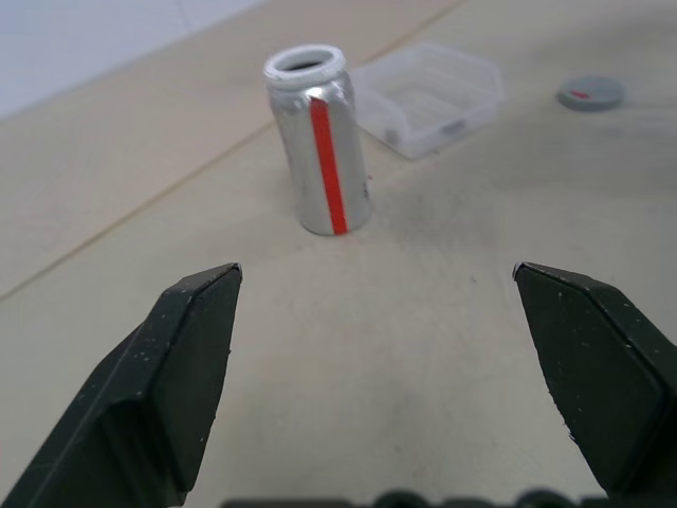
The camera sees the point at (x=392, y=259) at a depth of 25 cm.
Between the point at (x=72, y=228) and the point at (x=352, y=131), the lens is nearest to the point at (x=352, y=131).
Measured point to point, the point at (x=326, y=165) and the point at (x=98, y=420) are 21 cm apart.
